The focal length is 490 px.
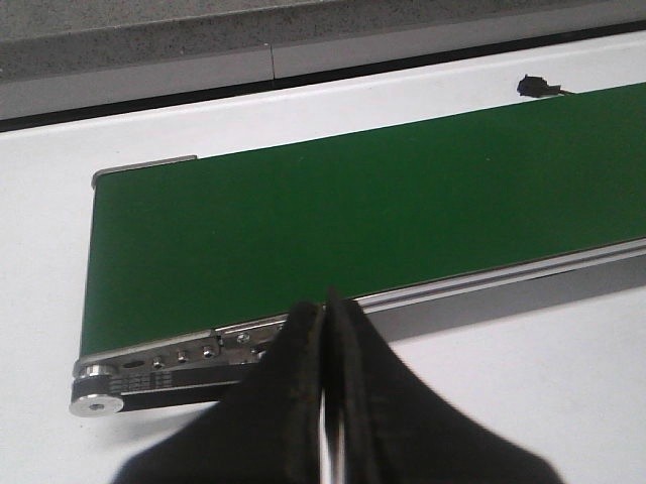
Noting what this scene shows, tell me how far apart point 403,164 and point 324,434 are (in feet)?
0.938

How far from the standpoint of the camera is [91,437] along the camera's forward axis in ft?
1.058

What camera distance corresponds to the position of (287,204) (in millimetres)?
357

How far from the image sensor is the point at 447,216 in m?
0.344

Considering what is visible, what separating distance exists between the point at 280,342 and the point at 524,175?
31.7 cm

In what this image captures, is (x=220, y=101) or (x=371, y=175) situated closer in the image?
(x=371, y=175)

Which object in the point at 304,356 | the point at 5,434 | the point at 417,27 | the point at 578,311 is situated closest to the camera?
the point at 304,356

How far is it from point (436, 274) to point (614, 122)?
0.214m

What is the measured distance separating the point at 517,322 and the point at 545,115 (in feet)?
0.564

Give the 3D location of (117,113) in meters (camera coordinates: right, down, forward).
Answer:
(-0.222, -0.115, 0.537)

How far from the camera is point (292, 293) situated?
0.308 m

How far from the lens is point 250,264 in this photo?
1.062 feet

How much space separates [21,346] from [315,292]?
22.7 cm

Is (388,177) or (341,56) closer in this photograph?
(388,177)

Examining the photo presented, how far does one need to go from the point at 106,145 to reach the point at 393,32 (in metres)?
0.323

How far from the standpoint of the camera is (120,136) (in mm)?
511

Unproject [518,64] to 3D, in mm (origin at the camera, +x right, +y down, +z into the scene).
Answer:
(225, -180, 576)

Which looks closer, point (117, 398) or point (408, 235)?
point (117, 398)

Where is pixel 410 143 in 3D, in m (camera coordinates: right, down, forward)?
(0.069, -0.061, 0.394)

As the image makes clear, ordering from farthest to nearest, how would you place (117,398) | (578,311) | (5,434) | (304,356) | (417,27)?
(417,27) > (578,311) > (5,434) > (117,398) > (304,356)

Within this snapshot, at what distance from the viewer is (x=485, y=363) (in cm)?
34.6

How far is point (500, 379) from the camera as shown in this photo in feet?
1.112

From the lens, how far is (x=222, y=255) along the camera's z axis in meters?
0.329
